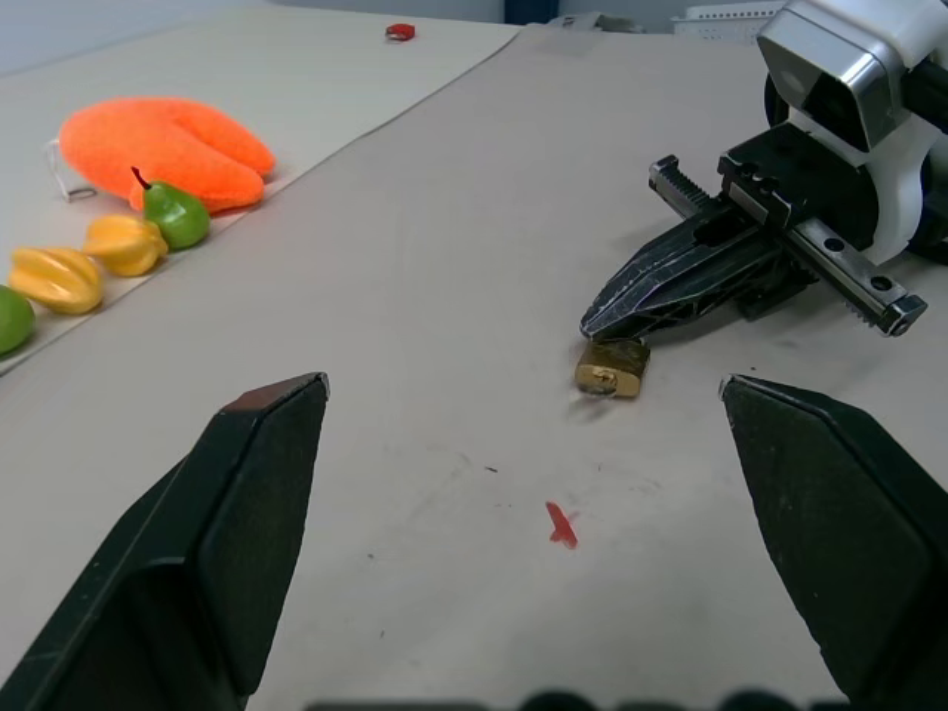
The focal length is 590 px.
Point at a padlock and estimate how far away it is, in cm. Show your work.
Location: (612, 366)
Opposite edges: (578, 361), (643, 371)
Size in pixels = √((643 - 578)² + (371 - 361)²) = 66 px
True size ≈ 2.3 cm
Distance = focal length · true size / size in pixels = 590 · 2.3 / 66 = 20.6 cm
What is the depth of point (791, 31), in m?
0.172
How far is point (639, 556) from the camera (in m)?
0.164
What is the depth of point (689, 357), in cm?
22.7
